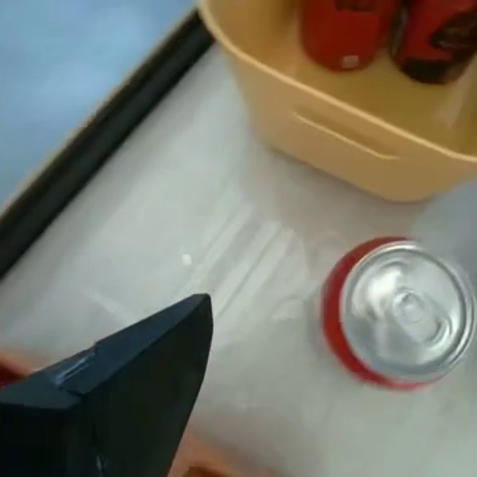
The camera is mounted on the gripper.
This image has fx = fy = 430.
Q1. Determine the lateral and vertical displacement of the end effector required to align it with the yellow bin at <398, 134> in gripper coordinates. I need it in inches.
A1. Move the gripper 1.2 inches to the right and 1.4 inches up.

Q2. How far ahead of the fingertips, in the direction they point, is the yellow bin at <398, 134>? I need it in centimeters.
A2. About 9.8 centimeters.

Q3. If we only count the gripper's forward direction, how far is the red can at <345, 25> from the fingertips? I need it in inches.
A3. Approx. 8.3 inches.

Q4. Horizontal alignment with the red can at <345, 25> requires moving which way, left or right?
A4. right

